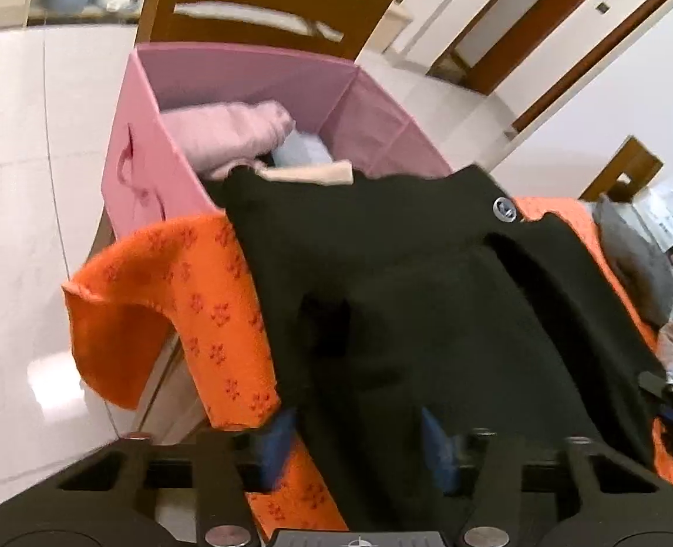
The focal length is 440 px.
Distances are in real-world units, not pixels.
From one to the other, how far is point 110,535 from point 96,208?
117.0 centimetres

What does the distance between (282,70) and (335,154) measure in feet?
0.658

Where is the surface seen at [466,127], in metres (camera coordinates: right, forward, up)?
(0.825, 2.660, 0.954)

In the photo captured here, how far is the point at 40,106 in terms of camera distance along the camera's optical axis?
110.8cm

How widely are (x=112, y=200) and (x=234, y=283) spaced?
0.397 meters

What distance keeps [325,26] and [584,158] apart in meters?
0.954

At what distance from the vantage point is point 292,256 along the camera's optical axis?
19.4 centimetres

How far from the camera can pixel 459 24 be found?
8.327ft

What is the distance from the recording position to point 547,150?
129.2 cm

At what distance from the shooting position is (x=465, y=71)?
3.472m

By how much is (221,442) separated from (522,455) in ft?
0.216

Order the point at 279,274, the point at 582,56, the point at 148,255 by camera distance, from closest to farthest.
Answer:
the point at 279,274, the point at 148,255, the point at 582,56

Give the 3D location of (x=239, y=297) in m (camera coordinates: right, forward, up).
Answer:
(-0.044, 0.199, -0.011)

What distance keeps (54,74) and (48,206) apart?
63.2 cm

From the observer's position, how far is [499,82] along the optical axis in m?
3.322

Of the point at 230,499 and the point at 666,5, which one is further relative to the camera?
the point at 666,5

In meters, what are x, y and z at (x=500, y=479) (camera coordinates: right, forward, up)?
(0.031, 0.072, -0.038)

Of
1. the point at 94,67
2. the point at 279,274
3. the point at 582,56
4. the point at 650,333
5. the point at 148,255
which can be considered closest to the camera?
the point at 279,274

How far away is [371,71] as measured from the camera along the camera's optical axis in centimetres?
239.7

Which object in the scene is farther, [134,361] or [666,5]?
[666,5]

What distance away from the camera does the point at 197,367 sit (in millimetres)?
207

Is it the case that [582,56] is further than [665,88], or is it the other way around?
[582,56]

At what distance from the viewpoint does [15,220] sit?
88.5 centimetres
